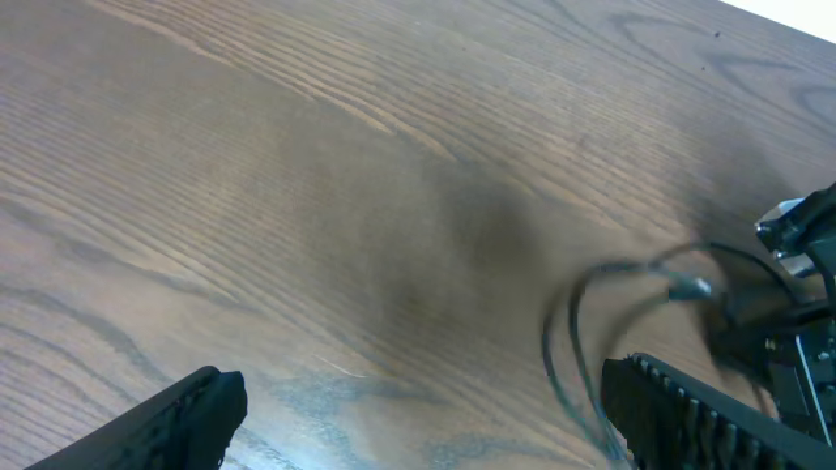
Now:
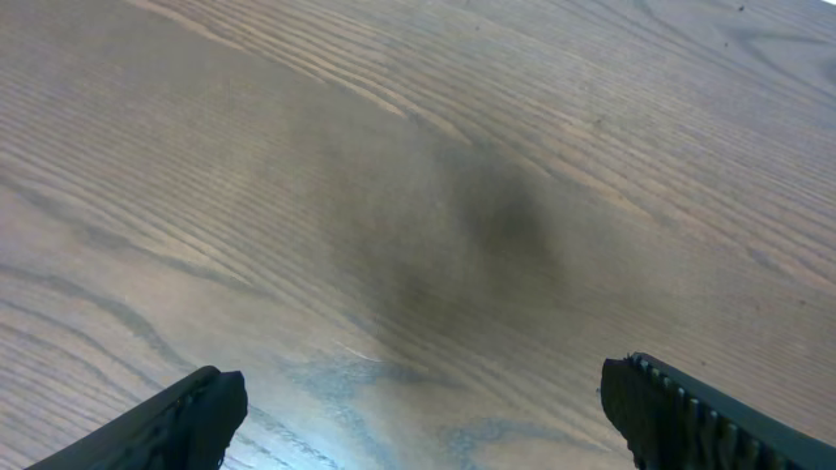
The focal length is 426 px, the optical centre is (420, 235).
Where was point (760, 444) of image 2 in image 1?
on the gripper
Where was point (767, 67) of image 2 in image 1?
[741, 90]
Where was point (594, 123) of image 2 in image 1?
[577, 142]
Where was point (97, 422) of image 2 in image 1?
[74, 441]
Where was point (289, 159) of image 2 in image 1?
[276, 175]
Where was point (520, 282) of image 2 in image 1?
[504, 298]
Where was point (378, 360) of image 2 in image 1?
[362, 377]
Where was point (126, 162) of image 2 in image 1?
[111, 176]
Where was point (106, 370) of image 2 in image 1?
[85, 386]
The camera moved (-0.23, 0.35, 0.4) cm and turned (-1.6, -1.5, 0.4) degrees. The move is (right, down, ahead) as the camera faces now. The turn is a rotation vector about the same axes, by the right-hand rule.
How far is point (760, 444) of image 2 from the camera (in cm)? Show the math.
In image 1: it moves with the camera, so can't triangulate
Estimated depth ≈ 5.9 cm
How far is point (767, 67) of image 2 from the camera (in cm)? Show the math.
In image 1: (741, 90)
Lens distortion: small
With the camera's turn undone = (741, 90) rotated by (1.6, 1.5, -0.4) degrees = (761, 71)
Parallax in x = 761 − 767 = -6 px, too small to triangulate
Estimated depth ≈ 41.7 cm
